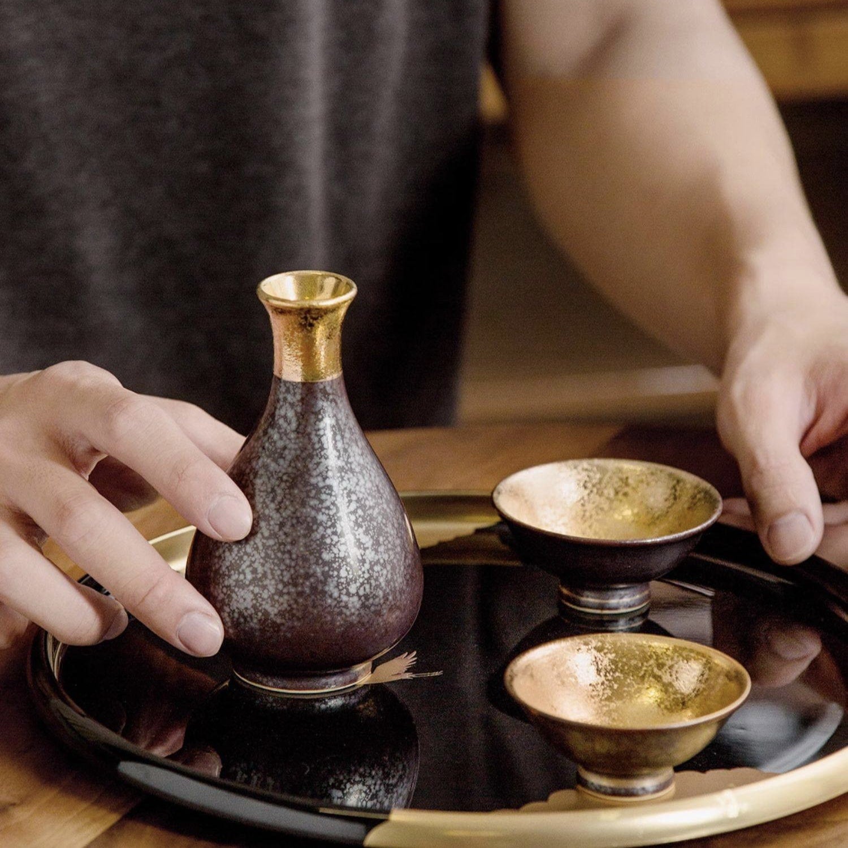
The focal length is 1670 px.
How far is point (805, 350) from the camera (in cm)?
71.0
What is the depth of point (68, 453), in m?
0.588
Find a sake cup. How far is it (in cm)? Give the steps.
Location: (626, 705)
Edge pixels: (515, 700), (739, 705)
Span in the image = √((739 - 515)² + (705 - 700)²) = 224 px
True span ≈ 7.0 cm
Depth = focal length · true span / span in the image = 1670 · 7.0 / 224 = 52.2 cm
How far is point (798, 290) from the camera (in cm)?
76.0
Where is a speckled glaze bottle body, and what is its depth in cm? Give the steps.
Location: (312, 519)
Edge pixels: (308, 271), (312, 688)
Span in the image = √((312 - 308)² + (688 - 271)²) = 417 px
True span ≈ 13.7 cm
Depth = focal length · true span / span in the image = 1670 · 13.7 / 417 = 54.9 cm
